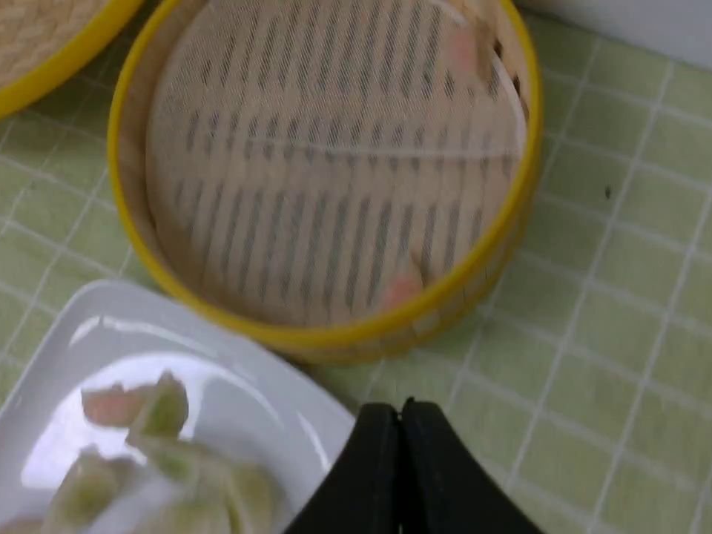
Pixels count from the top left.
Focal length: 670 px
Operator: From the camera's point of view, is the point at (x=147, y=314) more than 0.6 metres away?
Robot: No.
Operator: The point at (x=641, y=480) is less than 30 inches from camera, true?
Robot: Yes.
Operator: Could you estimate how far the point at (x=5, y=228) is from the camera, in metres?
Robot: 0.503 metres.
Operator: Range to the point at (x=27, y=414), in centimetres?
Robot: 44.8 centimetres.
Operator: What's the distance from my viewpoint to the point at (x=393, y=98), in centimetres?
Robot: The depth is 42.5 centimetres.
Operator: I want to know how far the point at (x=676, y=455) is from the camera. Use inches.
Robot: About 14.3 inches.
